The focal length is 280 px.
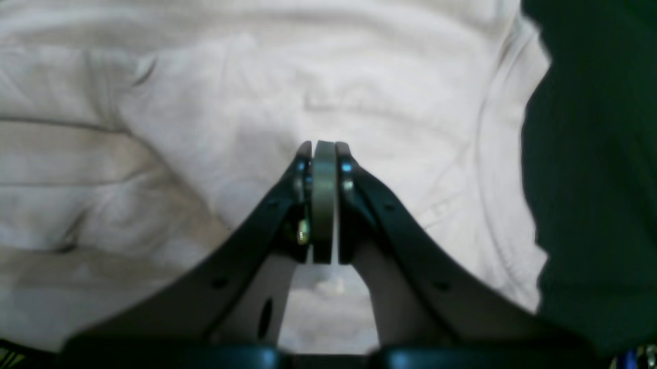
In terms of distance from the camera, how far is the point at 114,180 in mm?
159

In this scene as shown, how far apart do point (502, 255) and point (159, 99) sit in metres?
0.234

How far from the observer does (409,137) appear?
18.0 cm

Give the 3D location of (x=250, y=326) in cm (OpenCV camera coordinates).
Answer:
(-1.7, 3.1, 6.1)

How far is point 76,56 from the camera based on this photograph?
0.503ft

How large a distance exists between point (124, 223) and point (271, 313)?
0.417 feet

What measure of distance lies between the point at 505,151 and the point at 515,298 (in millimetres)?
100

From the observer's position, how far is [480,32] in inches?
7.43

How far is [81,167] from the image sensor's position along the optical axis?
0.158 meters

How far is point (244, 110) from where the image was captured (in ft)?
0.535

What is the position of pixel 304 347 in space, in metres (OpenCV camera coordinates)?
(-0.015, 0.100, 0.172)

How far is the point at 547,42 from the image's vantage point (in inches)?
7.65

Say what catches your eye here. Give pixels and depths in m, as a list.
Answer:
- fabric (205, 102): 0.159 m

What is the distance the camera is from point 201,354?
0.124 feet

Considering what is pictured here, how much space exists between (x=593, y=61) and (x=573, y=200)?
101 mm
